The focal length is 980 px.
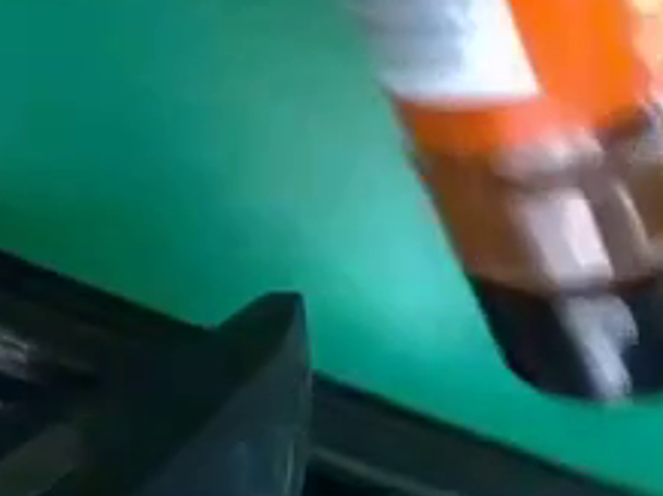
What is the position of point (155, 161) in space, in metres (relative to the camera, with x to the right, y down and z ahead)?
(-0.028, -0.014, 0.166)

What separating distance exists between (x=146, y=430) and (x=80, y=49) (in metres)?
0.09

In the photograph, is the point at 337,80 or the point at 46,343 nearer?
the point at 337,80

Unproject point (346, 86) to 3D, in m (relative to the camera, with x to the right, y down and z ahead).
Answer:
(0.003, -0.025, 0.153)

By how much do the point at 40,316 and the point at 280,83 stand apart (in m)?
0.06

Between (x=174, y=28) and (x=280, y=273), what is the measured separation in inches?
1.84

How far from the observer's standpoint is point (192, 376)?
88mm

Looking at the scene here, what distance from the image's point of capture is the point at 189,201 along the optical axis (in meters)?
0.17

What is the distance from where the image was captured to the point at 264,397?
0.09 m

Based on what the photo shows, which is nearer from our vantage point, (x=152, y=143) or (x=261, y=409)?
(x=261, y=409)

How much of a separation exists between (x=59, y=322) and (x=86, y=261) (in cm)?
1.1

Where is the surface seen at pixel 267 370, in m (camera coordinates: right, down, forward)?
(-0.005, 0.011, 0.092)

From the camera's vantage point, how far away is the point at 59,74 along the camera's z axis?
0.523 feet

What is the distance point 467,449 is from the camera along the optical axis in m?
0.19

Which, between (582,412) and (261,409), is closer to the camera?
(261,409)

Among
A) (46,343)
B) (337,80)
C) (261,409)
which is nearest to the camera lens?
(261,409)

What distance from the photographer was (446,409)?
187mm

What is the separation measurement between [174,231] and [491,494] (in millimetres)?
75

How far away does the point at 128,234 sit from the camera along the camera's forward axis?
0.573 ft

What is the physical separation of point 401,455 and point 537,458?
0.095 feet

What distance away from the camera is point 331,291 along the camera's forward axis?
0.18m

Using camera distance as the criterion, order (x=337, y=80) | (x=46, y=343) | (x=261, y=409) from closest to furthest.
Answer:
1. (x=261, y=409)
2. (x=337, y=80)
3. (x=46, y=343)

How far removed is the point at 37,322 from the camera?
17.7 cm
